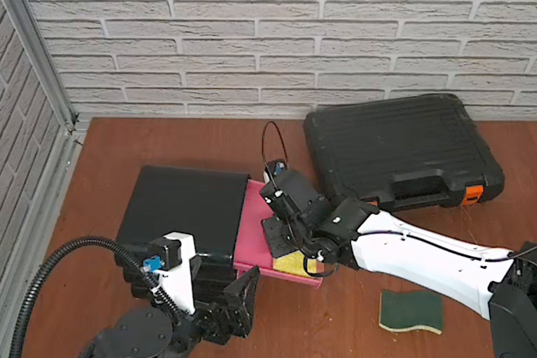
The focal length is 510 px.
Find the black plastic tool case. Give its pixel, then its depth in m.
(414, 151), 1.076 m
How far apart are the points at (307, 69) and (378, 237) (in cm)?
65.4
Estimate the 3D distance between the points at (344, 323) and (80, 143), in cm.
73.8
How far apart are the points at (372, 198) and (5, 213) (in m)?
0.726
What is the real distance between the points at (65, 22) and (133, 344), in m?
0.822
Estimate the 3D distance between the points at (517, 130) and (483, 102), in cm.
10.5
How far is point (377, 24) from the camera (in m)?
1.086
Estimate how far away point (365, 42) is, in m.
1.120
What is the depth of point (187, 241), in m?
0.600
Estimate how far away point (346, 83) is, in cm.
120.5
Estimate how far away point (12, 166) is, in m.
1.026
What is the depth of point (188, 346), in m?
0.588
